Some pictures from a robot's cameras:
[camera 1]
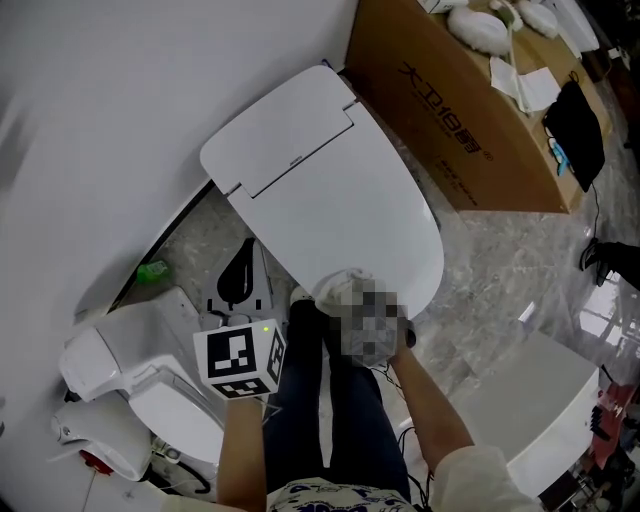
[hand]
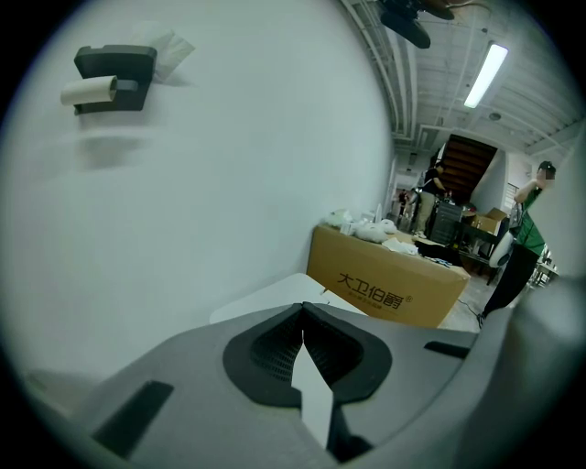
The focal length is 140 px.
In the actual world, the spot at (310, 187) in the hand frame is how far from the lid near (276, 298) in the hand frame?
0.516 meters
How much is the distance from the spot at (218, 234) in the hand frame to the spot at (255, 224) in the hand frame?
0.137 meters
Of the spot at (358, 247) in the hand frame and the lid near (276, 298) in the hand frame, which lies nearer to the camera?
the lid near (276, 298) in the hand frame
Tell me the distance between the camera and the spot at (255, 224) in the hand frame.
0.481 meters
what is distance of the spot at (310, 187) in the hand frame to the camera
0.657 meters
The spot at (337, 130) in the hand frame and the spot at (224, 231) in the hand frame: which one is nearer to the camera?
the spot at (224, 231) in the hand frame
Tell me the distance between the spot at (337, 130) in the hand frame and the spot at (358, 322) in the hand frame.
0.938 meters
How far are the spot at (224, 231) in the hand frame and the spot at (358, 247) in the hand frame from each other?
0.569 meters
